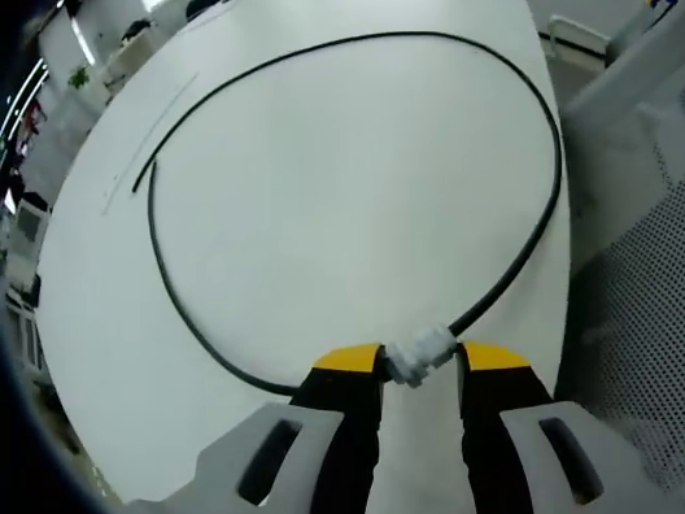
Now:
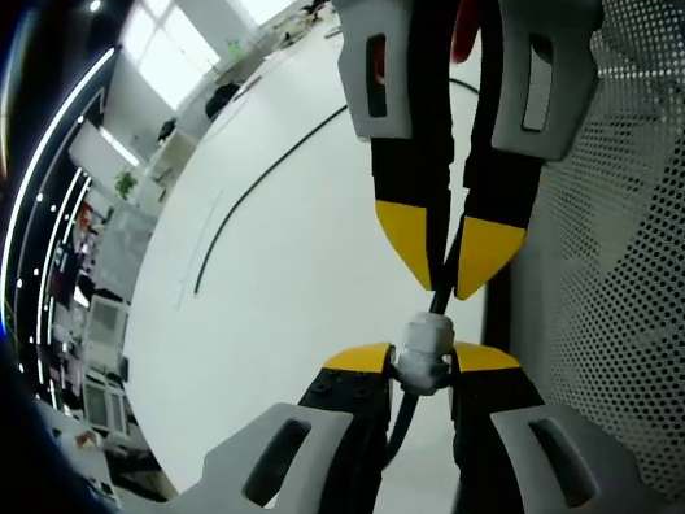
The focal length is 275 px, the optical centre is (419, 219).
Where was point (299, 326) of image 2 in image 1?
[301, 258]
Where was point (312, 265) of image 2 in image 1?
[330, 176]
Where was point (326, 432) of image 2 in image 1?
on the gripper
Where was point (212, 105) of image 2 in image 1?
[195, 5]
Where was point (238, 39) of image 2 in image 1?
out of view
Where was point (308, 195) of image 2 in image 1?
[327, 94]
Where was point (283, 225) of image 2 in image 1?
[284, 121]
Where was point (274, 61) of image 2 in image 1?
out of view
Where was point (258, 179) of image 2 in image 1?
[249, 70]
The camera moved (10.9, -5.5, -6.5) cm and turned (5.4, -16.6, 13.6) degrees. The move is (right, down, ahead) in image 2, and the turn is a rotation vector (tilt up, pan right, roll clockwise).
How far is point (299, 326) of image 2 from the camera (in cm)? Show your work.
In image 1: (301, 258)
Lens distortion: too large to triangulate
Depth by eye ≈ 25.5 cm
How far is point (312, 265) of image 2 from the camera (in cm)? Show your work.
In image 1: (330, 176)
Lens distortion: too large to triangulate
Depth by eye ≈ 28.9 cm
